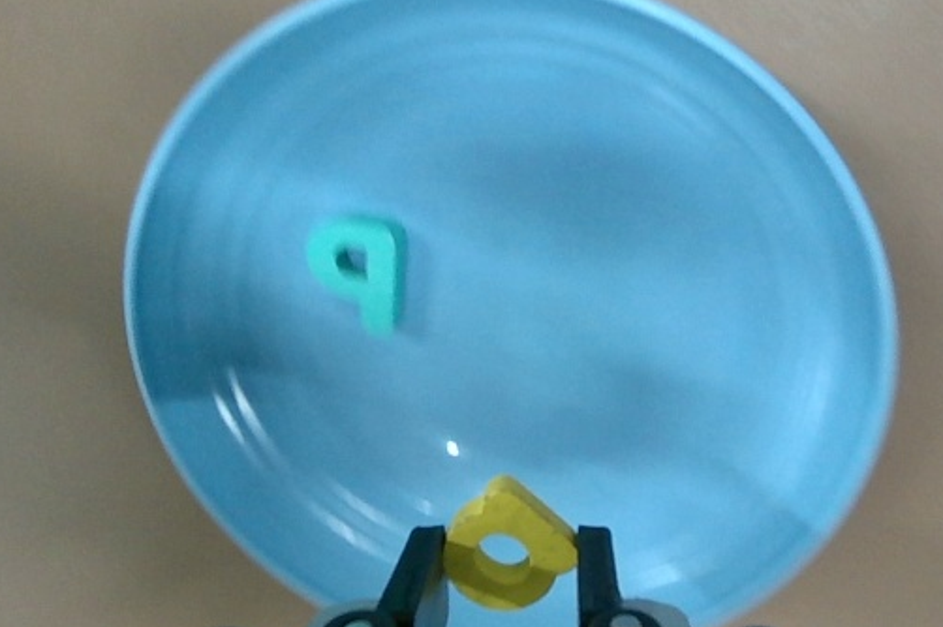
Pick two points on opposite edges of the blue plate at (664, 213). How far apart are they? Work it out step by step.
Actual span ≈ 18.9 cm
Opposite edges: (127, 264), (895, 318)
Span in pixels = √((895 - 127)² + (318 - 264)²) = 770 px
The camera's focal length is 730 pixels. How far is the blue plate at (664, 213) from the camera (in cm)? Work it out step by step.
Depth = focal length × actual span / span in pixels = 730 × 18.9 / 770 = 17.9 cm
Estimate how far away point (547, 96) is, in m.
0.180
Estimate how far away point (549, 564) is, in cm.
14.6
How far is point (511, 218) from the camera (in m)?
0.192
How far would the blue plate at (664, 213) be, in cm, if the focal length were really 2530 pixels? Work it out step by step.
Depth = focal length × actual span / span in pixels = 2530 × 18.9 / 770 = 62.1 cm
